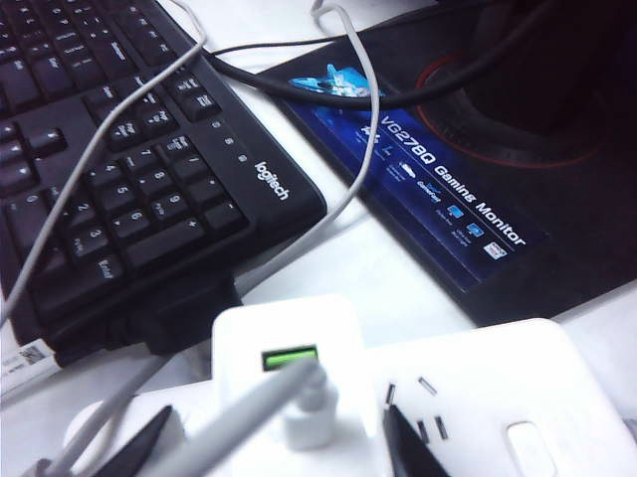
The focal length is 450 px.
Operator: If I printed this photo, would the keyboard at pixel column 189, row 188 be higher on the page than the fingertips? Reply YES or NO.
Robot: YES
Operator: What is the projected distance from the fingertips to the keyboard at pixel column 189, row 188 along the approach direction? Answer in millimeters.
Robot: 144 millimeters
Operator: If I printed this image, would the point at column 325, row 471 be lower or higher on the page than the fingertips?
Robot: lower
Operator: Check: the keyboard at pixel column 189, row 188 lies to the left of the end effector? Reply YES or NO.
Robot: YES
